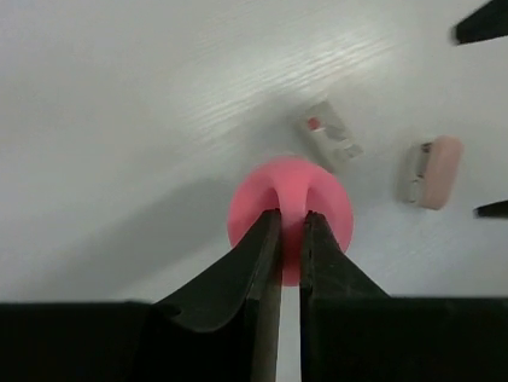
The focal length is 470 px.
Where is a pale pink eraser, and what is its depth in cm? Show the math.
Location: (445, 151)
Opposite edges: (431, 207), (449, 137)
Span in pixels = sqrt((449 - 431)^2 + (207 - 137)^2) = 72 px
Physical span: about 6.2 cm
Depth = focal length * physical span / span in pixels = 470 * 6.2 / 72 = 40.5 cm
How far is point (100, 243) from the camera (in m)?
0.346
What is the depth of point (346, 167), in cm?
41.0
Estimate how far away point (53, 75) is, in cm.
33.8
